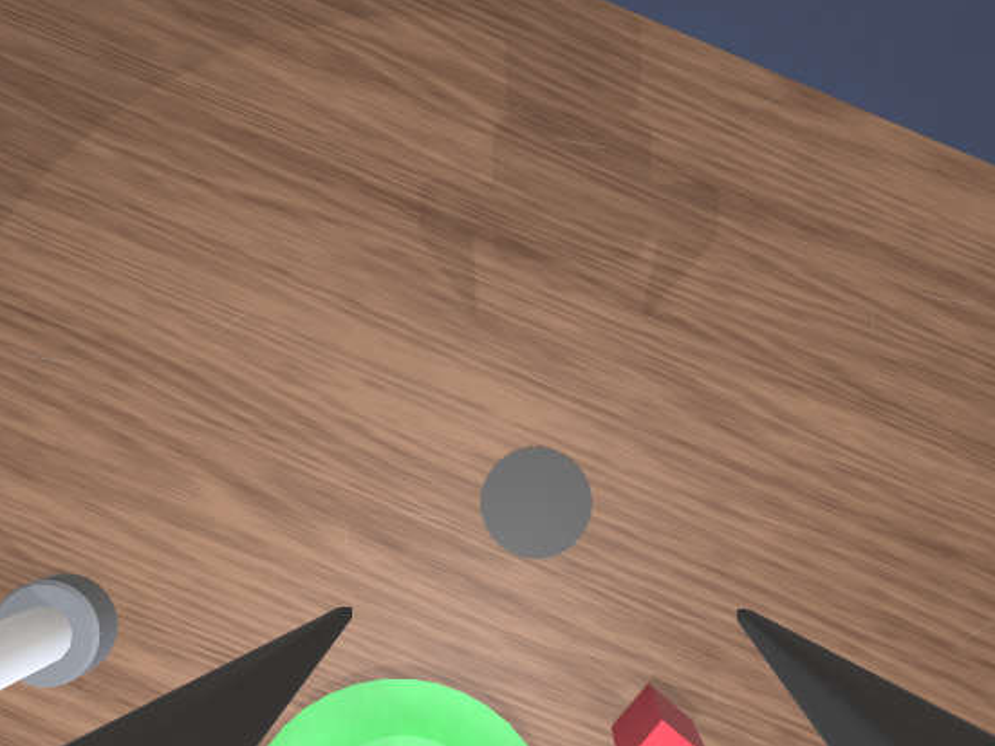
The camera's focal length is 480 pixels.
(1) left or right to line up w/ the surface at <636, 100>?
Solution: right
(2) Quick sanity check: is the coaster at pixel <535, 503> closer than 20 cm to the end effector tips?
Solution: nope
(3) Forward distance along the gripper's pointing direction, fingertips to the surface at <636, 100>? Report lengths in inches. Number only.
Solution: 11.8
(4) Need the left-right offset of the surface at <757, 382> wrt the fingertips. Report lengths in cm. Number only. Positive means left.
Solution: -18.4
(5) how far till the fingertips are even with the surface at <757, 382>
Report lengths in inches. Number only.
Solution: 11.5
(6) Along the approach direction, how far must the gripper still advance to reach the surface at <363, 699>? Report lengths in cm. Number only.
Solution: 27.2
